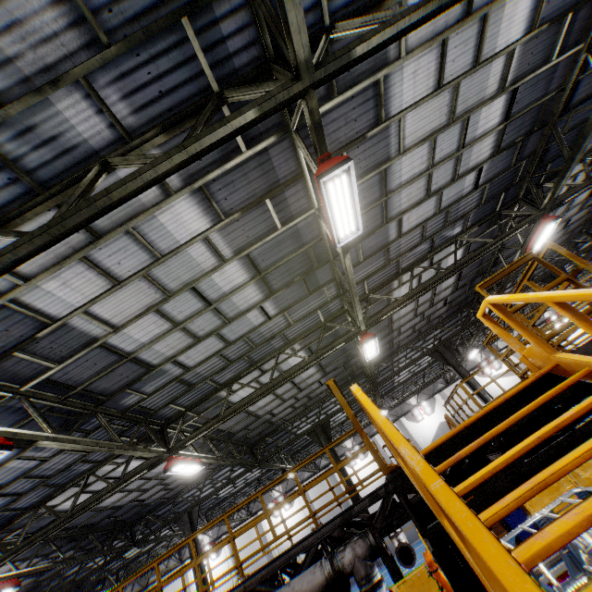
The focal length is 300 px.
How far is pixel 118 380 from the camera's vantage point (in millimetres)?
7727

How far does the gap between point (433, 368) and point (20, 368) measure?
26429 millimetres

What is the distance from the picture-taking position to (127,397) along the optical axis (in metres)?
8.38

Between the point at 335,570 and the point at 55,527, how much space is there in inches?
369

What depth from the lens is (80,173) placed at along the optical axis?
162 inches

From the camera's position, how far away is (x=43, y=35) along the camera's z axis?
10.7 ft

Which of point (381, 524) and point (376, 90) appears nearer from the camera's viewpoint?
point (376, 90)

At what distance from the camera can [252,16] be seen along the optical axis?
396 centimetres

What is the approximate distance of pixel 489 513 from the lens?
2264 millimetres

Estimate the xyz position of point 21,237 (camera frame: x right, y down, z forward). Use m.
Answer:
(-3.49, -0.75, 3.77)

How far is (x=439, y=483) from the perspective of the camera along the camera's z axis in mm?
1630

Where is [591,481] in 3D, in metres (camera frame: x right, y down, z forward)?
(11.19, 7.02, 11.20)

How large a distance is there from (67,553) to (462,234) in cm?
2355

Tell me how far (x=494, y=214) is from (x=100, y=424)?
564 inches

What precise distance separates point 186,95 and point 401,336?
14.5 metres

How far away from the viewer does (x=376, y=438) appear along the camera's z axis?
92.8 ft

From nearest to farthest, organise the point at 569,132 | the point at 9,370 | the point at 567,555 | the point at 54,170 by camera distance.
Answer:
the point at 54,170
the point at 9,370
the point at 567,555
the point at 569,132

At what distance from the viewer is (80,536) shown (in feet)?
46.1

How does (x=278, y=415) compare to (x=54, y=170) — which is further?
(x=278, y=415)

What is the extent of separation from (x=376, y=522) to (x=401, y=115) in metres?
8.67

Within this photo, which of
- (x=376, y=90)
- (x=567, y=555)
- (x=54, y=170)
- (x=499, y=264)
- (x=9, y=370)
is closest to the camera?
(x=54, y=170)

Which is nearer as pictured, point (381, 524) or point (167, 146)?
point (167, 146)

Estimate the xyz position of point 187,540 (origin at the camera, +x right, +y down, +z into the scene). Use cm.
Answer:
(-270, 607, 734)
